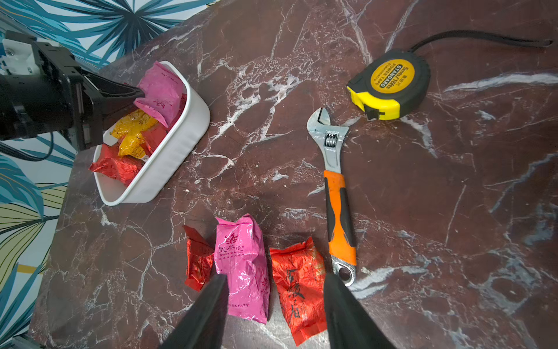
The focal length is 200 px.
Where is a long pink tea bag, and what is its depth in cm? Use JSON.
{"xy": [241, 262], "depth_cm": 23.1}
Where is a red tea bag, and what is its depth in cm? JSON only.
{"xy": [297, 262], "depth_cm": 22.3}
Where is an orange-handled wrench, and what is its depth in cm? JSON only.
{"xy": [328, 135], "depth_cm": 25.6}
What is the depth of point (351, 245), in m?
0.213
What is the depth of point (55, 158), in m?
0.588
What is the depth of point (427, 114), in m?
0.223
